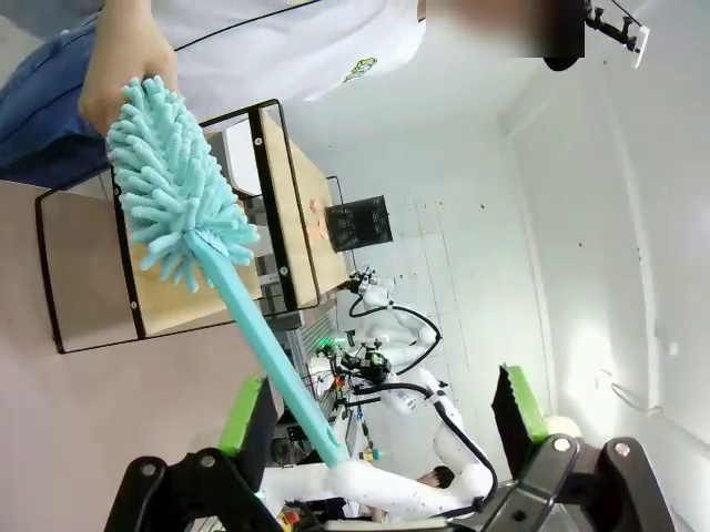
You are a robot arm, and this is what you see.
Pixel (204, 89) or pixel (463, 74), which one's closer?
pixel (204, 89)
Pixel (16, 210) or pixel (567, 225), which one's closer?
pixel (16, 210)
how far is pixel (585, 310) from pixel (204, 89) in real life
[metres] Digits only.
2.96
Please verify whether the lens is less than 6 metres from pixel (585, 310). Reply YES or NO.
YES
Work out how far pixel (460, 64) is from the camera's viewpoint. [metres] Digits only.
2.71
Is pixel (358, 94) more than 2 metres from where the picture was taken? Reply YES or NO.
YES
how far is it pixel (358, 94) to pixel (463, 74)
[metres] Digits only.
0.86
